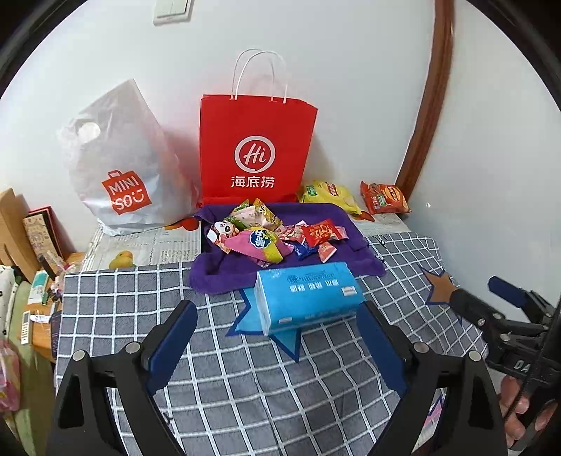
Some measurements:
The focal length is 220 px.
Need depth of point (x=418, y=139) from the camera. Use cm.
56.7 centimetres
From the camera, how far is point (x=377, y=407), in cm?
22.3 centimetres
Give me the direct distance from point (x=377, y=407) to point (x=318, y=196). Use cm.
48.8 centimetres
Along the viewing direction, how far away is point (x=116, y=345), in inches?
9.1 inches
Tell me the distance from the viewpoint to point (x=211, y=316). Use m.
0.308 metres
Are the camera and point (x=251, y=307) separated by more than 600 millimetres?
no
